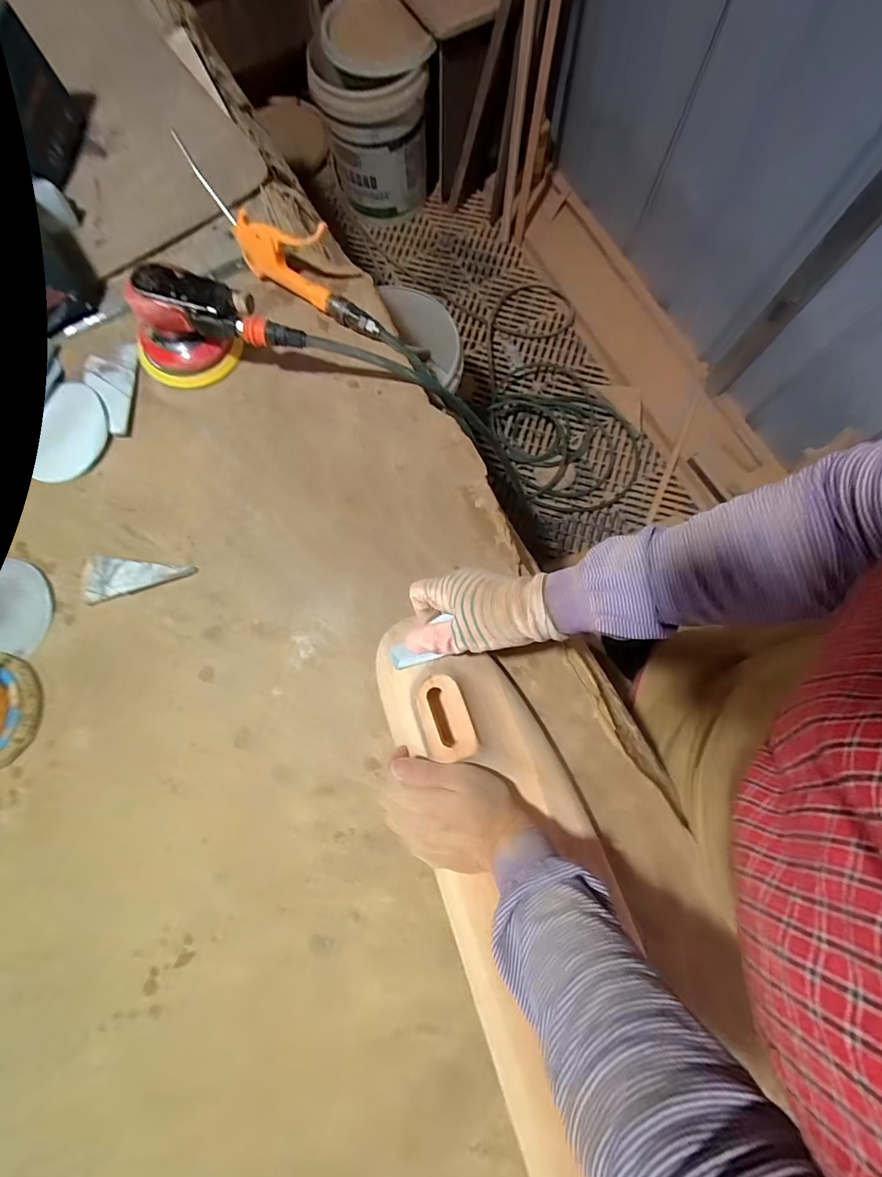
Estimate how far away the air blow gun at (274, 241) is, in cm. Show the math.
Opposite edges: (171, 131), (380, 338)
True size ~ 33.7 cm
Apparent size = sqrt((380 - 171)**2 + (338 - 131)**2) = 294 px
Focal length ~ 460 px
Distance = focal length * true size / apparent size = 460 * 33.7 / 294 = 52.7 cm
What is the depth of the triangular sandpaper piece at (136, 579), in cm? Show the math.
Opposite edges: (82, 595), (195, 568)
True size ~ 12.1 cm
Apparent size = sqrt((195 - 82)**2 + (595 - 568)**2) = 116 px
Distance = focal length * true size / apparent size = 460 * 12.1 / 116 = 48.0 cm
